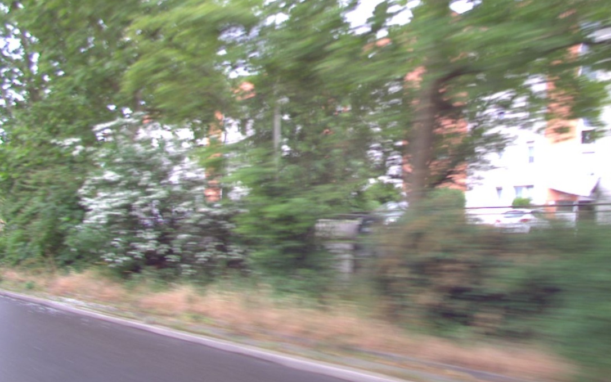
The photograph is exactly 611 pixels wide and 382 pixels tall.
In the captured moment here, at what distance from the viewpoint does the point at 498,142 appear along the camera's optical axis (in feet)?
38.6

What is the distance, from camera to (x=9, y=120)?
2124 cm

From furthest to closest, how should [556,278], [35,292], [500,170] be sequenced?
[35,292] → [500,170] → [556,278]

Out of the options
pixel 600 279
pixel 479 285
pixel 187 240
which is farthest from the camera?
pixel 187 240

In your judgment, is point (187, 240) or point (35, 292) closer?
point (187, 240)

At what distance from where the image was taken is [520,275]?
540 centimetres

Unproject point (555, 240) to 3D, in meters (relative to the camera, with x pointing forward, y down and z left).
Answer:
(5.21, 0.47, -2.45)

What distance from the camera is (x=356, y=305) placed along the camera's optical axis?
8.86 meters

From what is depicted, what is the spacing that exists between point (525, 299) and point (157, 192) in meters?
7.33

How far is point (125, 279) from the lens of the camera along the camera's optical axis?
12.0 m

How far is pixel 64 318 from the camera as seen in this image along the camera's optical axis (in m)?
10.8

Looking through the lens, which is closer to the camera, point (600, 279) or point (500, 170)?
point (600, 279)

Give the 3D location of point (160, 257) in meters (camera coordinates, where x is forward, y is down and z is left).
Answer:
(11.14, 1.24, 2.72)

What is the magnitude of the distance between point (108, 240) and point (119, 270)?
2.01 ft

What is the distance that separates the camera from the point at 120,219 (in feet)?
36.0

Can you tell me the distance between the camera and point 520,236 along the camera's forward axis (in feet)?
18.7

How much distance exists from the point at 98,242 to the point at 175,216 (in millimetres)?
1511

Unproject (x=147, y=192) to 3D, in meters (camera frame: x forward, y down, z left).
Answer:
(11.30, 0.04, 2.98)

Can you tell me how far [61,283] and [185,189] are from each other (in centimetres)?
460

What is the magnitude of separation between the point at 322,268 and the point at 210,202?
12.0 ft

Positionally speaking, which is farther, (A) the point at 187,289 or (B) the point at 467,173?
(B) the point at 467,173

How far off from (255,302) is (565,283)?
5.45m

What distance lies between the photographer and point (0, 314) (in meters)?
11.7
